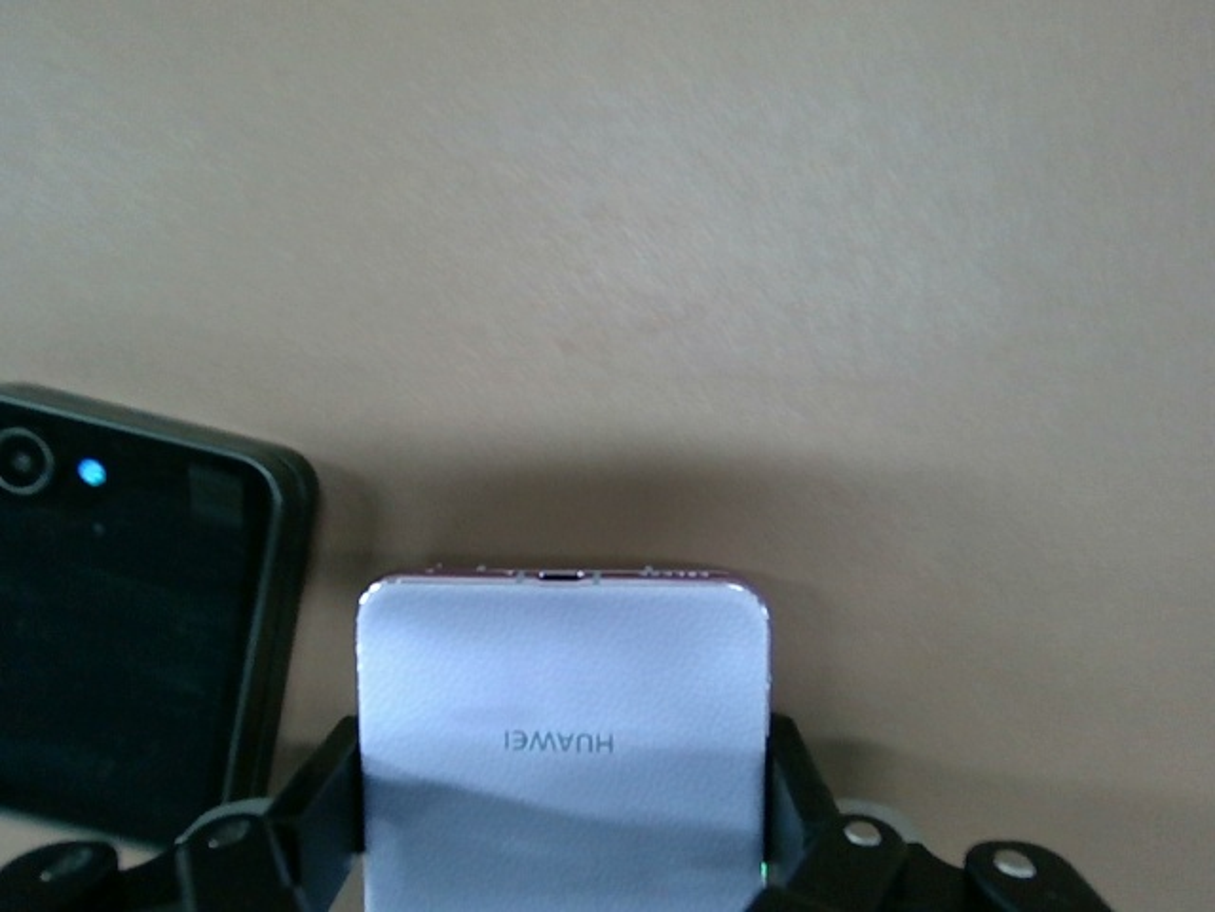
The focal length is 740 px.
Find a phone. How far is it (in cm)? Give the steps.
Pixel: (562, 722)
Edges: (361, 740), (766, 740)
Apparent size = 766 - 361 = 405 px
Real size: about 7.1 cm
Distance = focal length * real size / apparent size = 740 * 7.1 / 405 = 13.0 cm
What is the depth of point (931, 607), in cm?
14.1
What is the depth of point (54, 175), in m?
0.142
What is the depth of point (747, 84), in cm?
13.1
